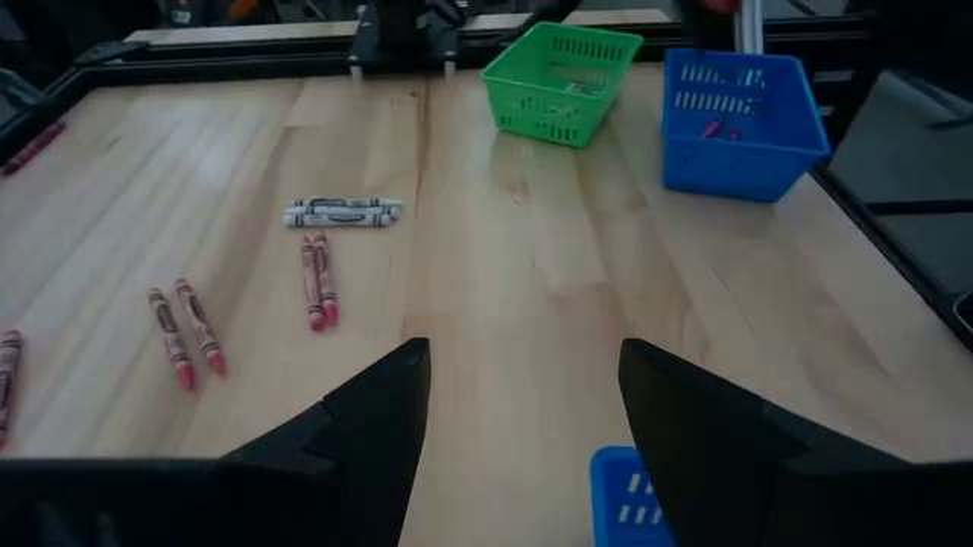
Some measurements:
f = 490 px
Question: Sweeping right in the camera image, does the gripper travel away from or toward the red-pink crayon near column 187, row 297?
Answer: away from

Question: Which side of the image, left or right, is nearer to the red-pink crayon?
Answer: left

